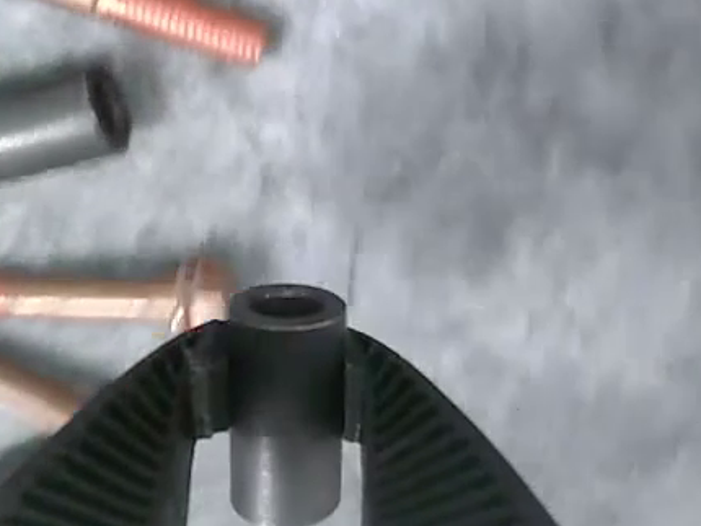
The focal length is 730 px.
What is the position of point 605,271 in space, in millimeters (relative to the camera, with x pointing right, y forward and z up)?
(56, 164, -2)

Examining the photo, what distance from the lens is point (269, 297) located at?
12.9 centimetres

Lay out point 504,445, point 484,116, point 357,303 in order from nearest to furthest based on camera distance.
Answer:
point 484,116 < point 357,303 < point 504,445

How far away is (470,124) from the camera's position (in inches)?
5.76

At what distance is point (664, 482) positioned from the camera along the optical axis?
195 millimetres

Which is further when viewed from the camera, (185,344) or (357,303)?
(357,303)

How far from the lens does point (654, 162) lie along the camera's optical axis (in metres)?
0.15

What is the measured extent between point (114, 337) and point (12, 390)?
25mm

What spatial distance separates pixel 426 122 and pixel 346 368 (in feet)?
0.18

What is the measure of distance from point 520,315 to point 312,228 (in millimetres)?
52

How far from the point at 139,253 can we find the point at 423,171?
64 millimetres

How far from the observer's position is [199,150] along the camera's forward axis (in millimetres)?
147

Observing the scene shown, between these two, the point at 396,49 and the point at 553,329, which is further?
the point at 553,329

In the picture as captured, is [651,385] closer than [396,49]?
No

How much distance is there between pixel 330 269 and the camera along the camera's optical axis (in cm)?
16.2

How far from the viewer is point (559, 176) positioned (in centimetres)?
15.3

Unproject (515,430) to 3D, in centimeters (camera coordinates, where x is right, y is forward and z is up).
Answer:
(4.1, 18.6, -4.1)

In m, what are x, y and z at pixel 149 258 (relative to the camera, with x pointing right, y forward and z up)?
(-0.044, 0.159, 0.001)

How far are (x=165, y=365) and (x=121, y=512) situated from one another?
3.0 cm

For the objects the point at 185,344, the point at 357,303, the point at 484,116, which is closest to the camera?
the point at 185,344

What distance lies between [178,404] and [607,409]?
0.12 metres

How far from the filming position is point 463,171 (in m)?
0.15

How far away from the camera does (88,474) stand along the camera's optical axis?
0.300ft
